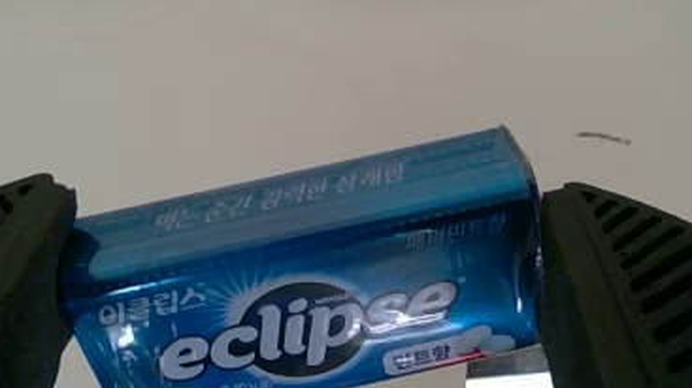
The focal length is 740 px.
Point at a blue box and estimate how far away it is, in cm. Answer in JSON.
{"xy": [379, 268], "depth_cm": 11.4}
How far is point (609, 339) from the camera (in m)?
0.085
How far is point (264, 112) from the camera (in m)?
0.250
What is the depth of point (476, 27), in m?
0.259
